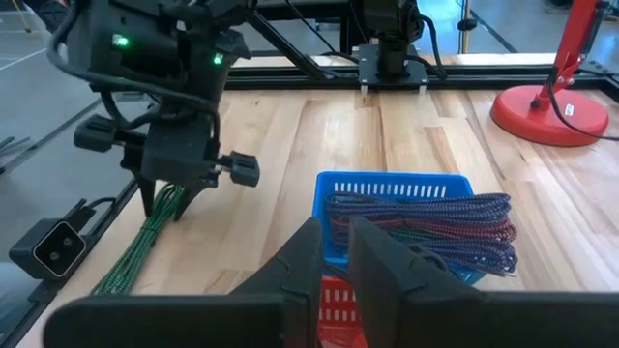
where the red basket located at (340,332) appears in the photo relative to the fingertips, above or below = below
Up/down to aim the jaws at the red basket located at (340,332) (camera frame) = down
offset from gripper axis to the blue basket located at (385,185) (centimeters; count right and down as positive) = (7, 7)
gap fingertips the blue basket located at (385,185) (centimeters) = 24
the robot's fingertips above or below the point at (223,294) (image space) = above
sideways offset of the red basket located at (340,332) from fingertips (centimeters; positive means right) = 2
